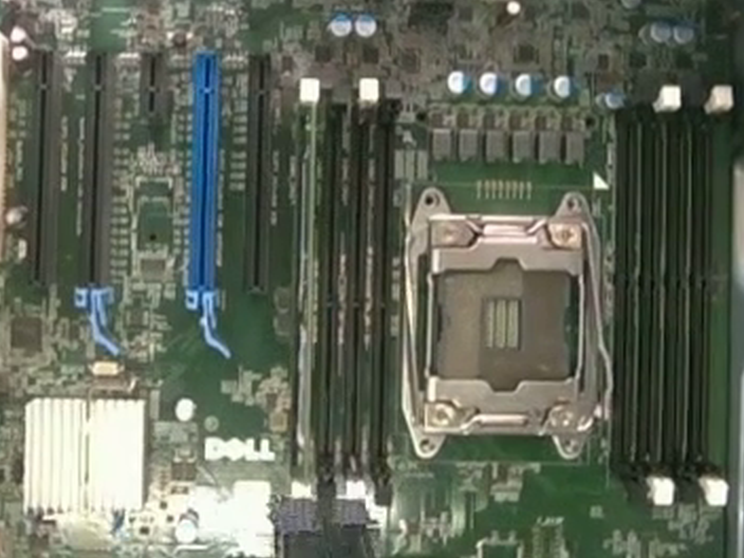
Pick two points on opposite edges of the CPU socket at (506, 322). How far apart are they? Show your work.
Physical span ≈ 8.3 cm
Endpoints: (505, 433), (508, 215)
Apparent span = sqrt((508 - 505)^2 + (433 - 215)^2) = 218 px
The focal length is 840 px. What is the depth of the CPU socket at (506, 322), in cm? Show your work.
Depth = focal length * physical span / apparent span = 840 * 8.3 / 218 = 32.0 cm
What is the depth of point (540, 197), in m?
0.33
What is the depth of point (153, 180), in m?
0.32
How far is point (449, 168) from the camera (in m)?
0.32
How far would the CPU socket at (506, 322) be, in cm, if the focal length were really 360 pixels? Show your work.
Depth = focal length * physical span / apparent span = 360 * 8.3 / 218 = 13.7 cm
